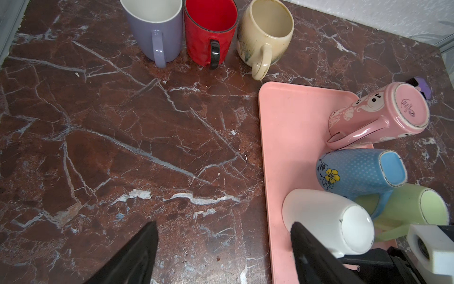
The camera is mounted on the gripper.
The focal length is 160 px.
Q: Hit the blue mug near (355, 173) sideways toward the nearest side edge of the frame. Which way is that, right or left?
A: Right.
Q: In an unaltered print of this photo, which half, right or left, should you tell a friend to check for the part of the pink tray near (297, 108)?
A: Right.
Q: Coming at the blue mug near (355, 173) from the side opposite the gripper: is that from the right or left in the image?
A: Right.
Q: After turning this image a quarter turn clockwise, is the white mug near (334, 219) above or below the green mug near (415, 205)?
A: Above.
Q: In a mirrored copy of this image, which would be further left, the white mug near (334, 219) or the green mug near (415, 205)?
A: The green mug.
